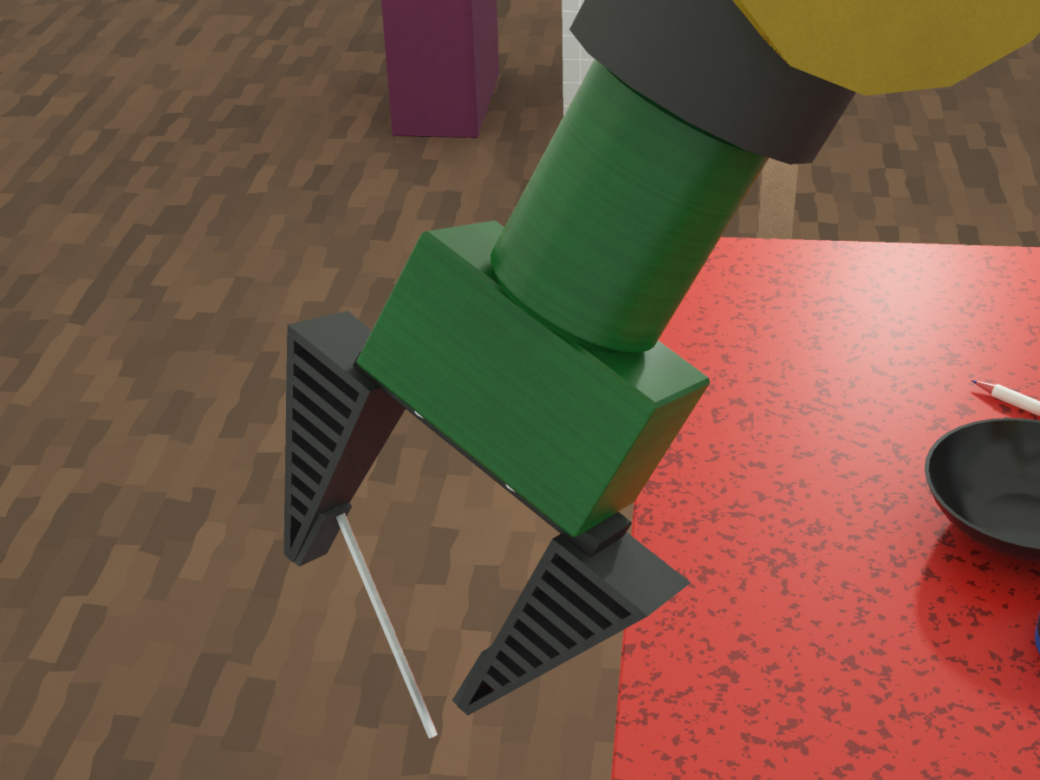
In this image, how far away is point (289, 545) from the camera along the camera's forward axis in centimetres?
45.1

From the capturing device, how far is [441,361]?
39.8 centimetres

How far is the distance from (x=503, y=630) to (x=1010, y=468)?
30.09 inches

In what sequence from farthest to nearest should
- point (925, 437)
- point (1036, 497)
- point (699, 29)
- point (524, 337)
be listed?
point (925, 437) → point (1036, 497) → point (524, 337) → point (699, 29)

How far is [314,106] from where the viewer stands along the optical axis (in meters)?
3.74

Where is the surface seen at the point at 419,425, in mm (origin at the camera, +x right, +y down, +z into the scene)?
(-177, 62, 2578)

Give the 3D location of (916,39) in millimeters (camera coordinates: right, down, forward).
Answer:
(87, -77, 320)

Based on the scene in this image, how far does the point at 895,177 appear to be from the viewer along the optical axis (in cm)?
332.3

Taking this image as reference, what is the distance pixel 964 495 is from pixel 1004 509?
3.0cm

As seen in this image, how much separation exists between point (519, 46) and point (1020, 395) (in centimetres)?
306.3

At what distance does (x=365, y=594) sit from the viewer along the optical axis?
7.276ft

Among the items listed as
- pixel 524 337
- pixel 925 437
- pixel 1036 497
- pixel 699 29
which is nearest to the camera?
pixel 699 29

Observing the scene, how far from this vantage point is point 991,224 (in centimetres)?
312.6

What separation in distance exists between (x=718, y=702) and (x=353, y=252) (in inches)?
90.15

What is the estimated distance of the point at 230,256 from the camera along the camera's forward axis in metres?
3.10

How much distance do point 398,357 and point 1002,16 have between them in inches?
7.04

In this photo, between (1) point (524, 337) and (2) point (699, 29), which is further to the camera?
(1) point (524, 337)

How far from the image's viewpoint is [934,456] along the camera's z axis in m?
1.06

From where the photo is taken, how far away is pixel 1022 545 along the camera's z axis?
968mm

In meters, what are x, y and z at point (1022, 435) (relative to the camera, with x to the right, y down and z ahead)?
(0.374, 0.034, 1.085)

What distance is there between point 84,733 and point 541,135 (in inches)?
79.17

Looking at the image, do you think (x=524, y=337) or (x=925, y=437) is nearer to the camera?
(x=524, y=337)

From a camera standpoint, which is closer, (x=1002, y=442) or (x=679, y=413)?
(x=679, y=413)
